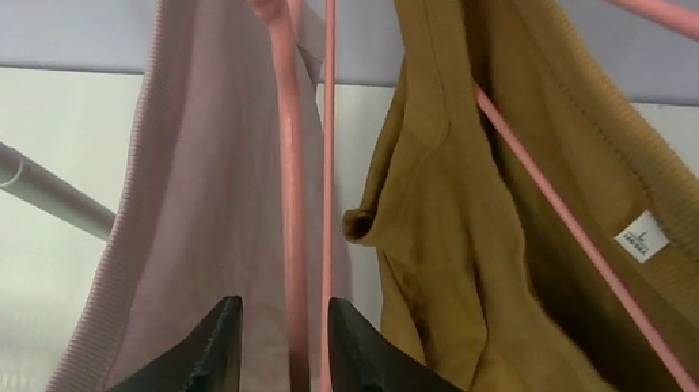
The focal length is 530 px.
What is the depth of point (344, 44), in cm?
48.9
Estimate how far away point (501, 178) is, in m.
0.238
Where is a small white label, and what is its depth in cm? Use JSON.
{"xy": [638, 236], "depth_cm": 16.5}
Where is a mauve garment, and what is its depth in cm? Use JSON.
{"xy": [204, 178], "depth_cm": 23.0}
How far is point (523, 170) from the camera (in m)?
0.223
